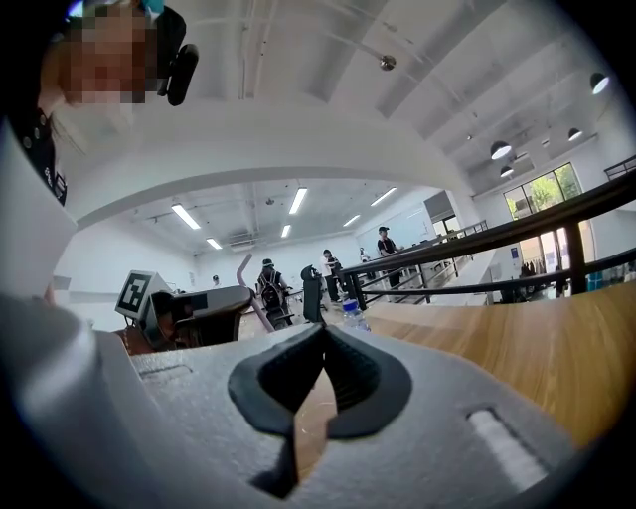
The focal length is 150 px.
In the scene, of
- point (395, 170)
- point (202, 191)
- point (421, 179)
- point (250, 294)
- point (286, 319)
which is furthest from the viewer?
point (202, 191)

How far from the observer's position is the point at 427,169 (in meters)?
2.723

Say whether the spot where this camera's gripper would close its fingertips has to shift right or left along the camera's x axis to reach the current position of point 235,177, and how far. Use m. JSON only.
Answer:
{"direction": "left", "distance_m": 0.863}

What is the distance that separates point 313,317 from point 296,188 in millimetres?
3835

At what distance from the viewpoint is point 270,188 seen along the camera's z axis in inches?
151.11

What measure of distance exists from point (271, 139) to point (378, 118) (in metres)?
2.544

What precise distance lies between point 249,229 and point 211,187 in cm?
394.2

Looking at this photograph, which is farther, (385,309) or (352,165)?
(352,165)

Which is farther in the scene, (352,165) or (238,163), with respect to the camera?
(352,165)

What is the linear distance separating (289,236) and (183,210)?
351.3 centimetres

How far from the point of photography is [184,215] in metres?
2.533

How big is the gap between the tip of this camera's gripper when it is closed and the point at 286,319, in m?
1.871

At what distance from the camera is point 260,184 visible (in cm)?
354.9

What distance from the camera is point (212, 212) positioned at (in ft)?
11.942

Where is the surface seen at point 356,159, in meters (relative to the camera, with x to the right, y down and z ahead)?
(0.493, -1.259, 1.843)

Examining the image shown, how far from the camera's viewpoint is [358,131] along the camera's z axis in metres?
2.036

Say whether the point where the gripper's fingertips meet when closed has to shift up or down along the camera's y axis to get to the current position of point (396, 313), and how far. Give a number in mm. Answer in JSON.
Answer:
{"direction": "down", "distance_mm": 266}

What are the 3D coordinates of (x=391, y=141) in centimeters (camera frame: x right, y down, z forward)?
(135.5, -210.6, 235.1)

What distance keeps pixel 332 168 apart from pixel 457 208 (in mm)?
4420

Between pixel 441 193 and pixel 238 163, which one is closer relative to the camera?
pixel 238 163

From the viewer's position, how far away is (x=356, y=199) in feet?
17.599

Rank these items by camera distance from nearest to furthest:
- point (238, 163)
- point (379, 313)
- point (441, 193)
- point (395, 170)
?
point (379, 313)
point (238, 163)
point (395, 170)
point (441, 193)

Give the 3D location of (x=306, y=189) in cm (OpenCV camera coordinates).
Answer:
(-30.2, -138.6, 320.0)

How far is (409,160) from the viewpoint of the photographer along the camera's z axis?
2.454 meters

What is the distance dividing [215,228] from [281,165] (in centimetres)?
426.1

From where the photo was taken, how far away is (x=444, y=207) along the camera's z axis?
4.055m

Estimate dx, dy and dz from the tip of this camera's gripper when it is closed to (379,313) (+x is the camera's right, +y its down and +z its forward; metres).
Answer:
(0.339, 0.296, 0.675)
